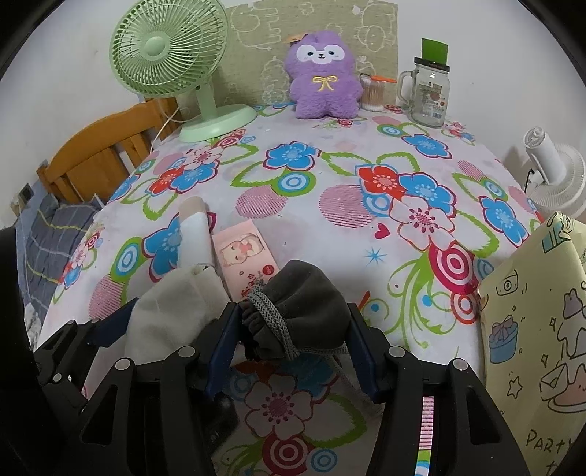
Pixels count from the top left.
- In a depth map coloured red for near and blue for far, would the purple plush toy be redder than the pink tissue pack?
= no
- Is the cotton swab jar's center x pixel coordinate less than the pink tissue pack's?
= no
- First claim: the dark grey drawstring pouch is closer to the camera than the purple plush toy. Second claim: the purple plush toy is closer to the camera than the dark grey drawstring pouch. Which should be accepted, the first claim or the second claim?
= the first claim
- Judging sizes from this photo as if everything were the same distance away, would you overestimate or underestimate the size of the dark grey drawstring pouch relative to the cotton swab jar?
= overestimate
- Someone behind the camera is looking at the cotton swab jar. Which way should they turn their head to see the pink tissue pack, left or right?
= left
